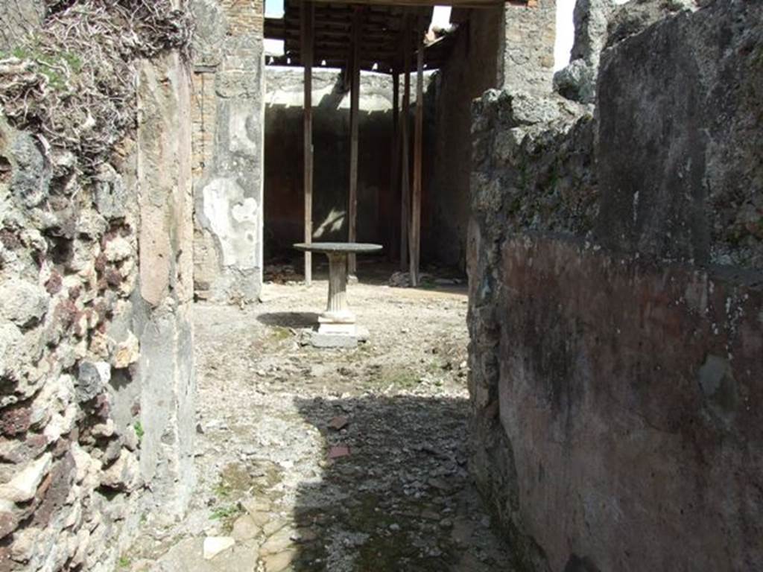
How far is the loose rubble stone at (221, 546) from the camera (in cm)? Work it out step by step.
Edge pixels: (202, 544), (235, 544)
Real size ≈ 13.0 cm
Size in the image = 235 - 202 = 33 px
Focal length ≈ 700 px
Distance = focal length · real size / size in the image = 700 · 13.0 / 33 = 275.8 cm
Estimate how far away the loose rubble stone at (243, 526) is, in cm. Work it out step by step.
Edge pixels: (231, 535), (253, 519)
Real size ≈ 11.8 cm
Size in the image = √((253 - 231)² + (535 - 519)²) = 27 px
Distance = focal length · real size / size in the image = 700 · 11.8 / 27 = 305.9 cm
